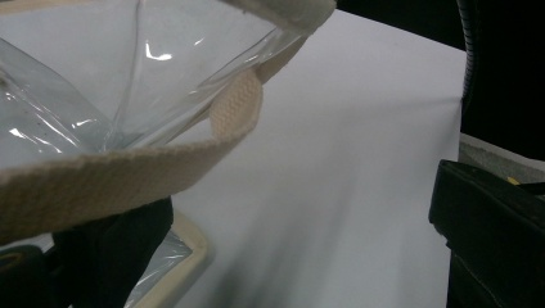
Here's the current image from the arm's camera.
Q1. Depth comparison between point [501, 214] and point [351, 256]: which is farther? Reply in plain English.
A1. In this photo, of point [501, 214] and point [351, 256], the more distant one is point [351, 256].

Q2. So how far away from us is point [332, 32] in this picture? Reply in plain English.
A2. Point [332, 32] lies at roughly 444 mm from the camera.

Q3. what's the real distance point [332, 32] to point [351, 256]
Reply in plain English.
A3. The straight-line distance between point [332, 32] and point [351, 256] is 379 mm.

